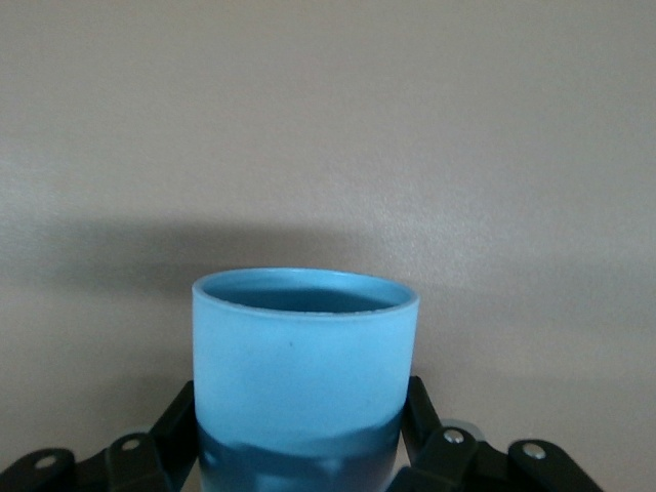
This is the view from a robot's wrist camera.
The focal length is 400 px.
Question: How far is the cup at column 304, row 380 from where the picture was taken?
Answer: Roughly 4.1 in.

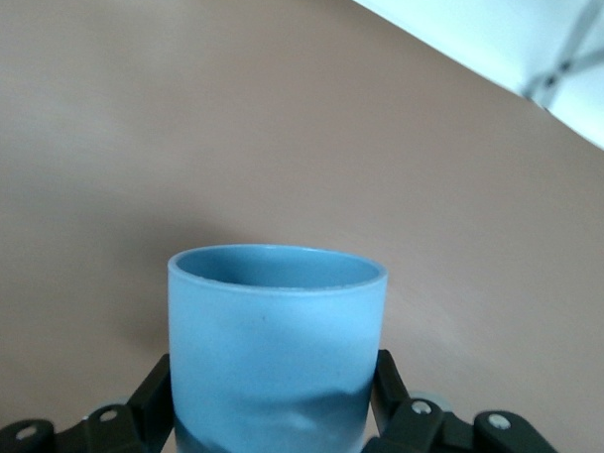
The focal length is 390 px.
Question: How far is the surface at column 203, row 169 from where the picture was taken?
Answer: Roughly 13.1 in.

